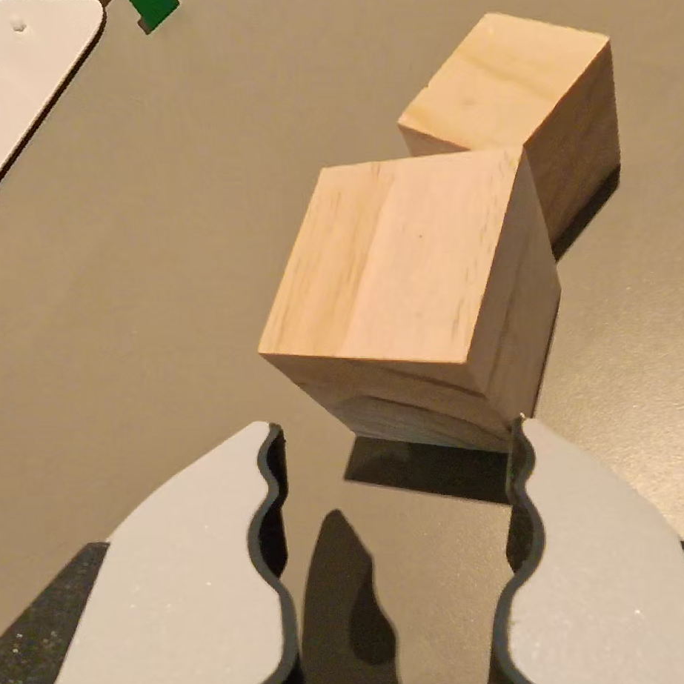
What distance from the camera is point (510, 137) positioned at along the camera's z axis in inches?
5.99

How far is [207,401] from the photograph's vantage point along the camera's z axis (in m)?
0.21

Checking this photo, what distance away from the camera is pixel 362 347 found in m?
0.13

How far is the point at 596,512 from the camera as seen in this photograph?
0.09 meters

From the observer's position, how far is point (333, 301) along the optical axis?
13.6cm

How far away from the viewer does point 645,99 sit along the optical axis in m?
0.19

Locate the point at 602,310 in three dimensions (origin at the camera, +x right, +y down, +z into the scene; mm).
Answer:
(71, -7, 160)

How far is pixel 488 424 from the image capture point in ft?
0.44

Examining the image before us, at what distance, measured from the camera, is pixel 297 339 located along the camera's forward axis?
13.6cm

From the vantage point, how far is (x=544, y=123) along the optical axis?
15.1 cm
